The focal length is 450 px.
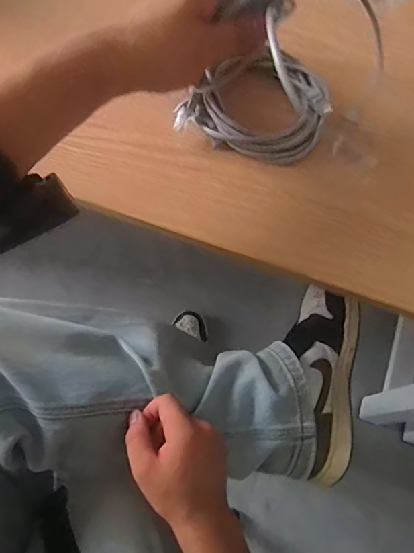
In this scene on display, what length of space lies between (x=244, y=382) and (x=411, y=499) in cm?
87.9

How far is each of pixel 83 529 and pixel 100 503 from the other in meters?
0.030

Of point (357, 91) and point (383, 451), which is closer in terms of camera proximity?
point (357, 91)

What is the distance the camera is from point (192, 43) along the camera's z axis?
1.056 ft

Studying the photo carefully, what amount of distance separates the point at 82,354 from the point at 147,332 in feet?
0.285

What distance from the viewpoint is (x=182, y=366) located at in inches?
19.72

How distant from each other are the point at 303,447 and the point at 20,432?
29.9cm

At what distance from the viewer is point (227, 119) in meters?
0.419

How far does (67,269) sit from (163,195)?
0.795 meters

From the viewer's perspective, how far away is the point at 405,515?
3.632ft

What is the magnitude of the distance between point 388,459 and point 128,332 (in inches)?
37.87

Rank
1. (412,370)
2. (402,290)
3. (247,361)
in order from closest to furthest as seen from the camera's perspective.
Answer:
1. (402,290)
2. (247,361)
3. (412,370)

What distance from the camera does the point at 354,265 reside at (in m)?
0.390

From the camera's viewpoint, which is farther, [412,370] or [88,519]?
[412,370]

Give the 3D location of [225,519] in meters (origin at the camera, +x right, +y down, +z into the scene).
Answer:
(0.017, 0.220, 0.401)

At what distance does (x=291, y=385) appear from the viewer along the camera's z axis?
20.15 inches

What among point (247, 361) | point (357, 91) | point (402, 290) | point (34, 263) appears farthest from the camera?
point (34, 263)

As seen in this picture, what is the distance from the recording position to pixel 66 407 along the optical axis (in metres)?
0.412

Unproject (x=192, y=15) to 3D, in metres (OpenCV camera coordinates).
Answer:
(-0.010, -0.177, 0.311)

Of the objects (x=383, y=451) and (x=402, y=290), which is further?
(x=383, y=451)

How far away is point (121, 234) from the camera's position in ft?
3.713

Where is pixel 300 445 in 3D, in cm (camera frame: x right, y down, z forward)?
(10.5, 19.0, 50.0)

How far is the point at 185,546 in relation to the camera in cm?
39.6
